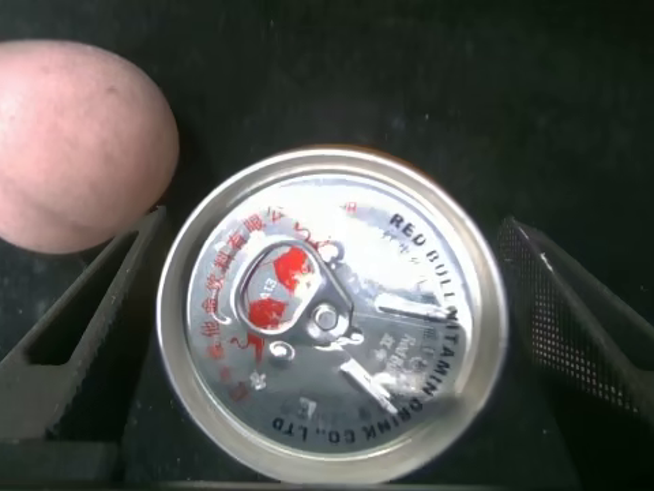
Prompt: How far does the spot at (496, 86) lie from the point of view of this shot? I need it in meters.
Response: ~0.154 m.

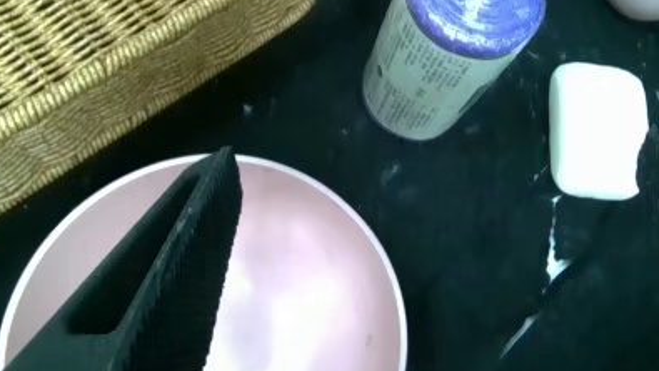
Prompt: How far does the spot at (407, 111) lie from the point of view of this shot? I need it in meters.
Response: ~0.284 m.

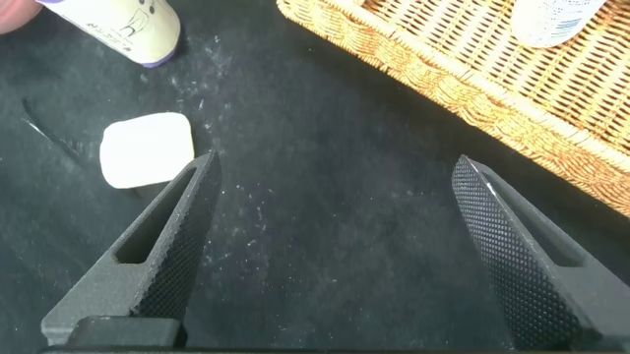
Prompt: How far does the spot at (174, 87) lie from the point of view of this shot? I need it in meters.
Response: ~0.312 m.

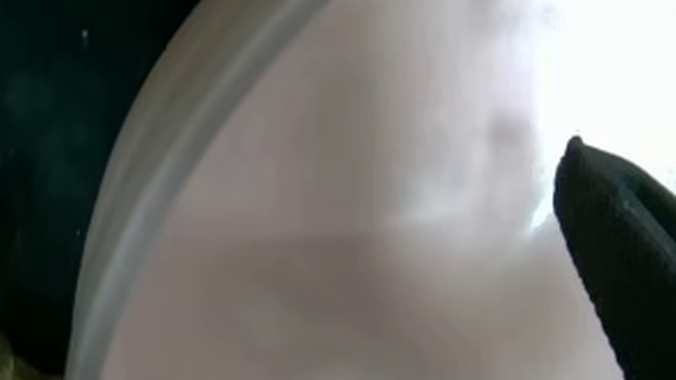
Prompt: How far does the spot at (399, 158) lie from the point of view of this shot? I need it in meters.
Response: ~0.159 m.

